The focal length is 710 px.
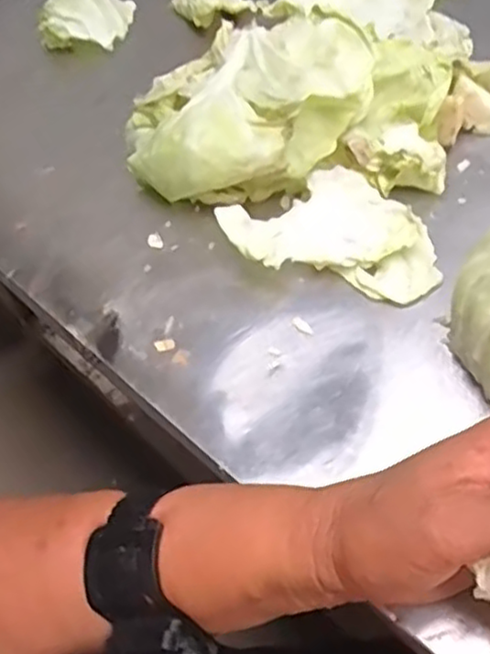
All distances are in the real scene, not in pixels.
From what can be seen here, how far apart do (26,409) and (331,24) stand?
120.6 centimetres

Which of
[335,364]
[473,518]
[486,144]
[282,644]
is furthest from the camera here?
[282,644]

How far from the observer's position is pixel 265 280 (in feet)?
1.369

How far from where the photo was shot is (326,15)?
18.97 inches

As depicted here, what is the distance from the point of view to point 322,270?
413 mm

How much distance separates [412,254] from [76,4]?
38.7 cm

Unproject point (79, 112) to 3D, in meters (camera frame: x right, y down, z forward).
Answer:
(-0.120, -0.156, 0.525)

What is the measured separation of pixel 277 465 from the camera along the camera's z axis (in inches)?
13.88

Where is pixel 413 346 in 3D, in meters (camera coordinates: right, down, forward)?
(0.091, 0.011, 0.379)

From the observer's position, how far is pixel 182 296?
415mm

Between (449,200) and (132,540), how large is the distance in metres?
0.289

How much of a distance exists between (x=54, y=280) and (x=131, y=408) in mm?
706

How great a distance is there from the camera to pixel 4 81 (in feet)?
1.925

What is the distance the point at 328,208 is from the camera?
427 millimetres

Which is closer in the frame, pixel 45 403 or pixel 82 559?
pixel 82 559

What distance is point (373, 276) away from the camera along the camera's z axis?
40.9cm

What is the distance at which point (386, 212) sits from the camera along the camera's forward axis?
426 millimetres

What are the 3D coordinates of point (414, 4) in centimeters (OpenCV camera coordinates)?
(13.8, -26.2, 57.3)

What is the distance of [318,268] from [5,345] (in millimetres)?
1126

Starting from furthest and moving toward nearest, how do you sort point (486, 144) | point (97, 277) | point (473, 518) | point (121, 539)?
point (486, 144), point (97, 277), point (121, 539), point (473, 518)

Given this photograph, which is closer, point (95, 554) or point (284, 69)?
point (95, 554)

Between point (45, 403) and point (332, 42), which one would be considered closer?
point (332, 42)

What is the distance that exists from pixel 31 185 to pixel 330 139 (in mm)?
205
